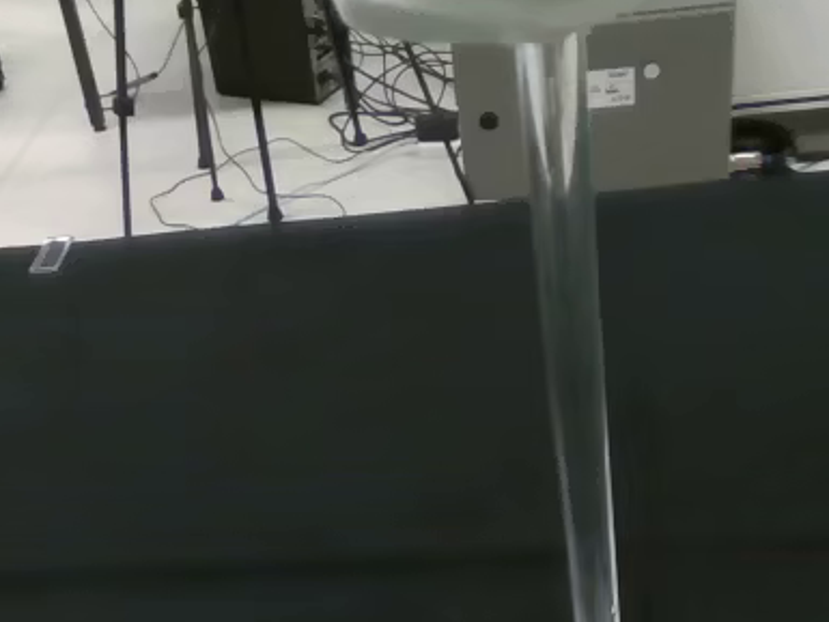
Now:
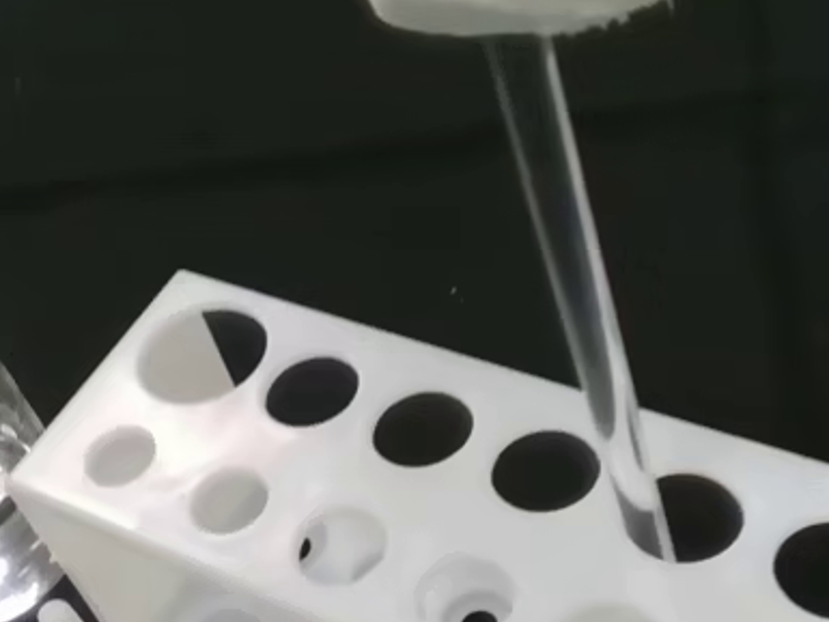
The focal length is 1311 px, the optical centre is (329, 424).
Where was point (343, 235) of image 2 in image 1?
out of view
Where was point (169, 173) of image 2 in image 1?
[153, 570]
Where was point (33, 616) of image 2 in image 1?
out of view
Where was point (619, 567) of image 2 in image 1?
out of view
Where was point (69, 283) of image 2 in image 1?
out of view
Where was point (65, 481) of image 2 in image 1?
out of view
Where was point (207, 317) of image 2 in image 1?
out of view
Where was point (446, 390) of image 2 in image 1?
out of view
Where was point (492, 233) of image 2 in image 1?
out of view
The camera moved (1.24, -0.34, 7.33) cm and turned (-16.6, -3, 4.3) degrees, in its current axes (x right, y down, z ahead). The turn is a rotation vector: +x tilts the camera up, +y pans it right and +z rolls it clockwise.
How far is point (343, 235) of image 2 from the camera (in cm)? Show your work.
In image 1: out of view, so can't triangulate
Estimated depth: about 45.3 cm
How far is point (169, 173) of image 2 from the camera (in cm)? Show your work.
In image 1: (153, 570)
Lens distortion: small
With the camera's turn undone = (153, 570) rotated by (16.6, 3, -4.3) degrees = (219, 198)
Shift in x = 219 - 169 = 50 px
Pixels from centre = 219 - 329 = -110 px
Depth = (focal length * move right - pixels from centre * move ahead) / shift = (1311 * 1.24 - (-110) * 7.33) / 50 = (1625.64 - (-806.3)) / 50 = 2431.94 / 50 = 48.6 cm
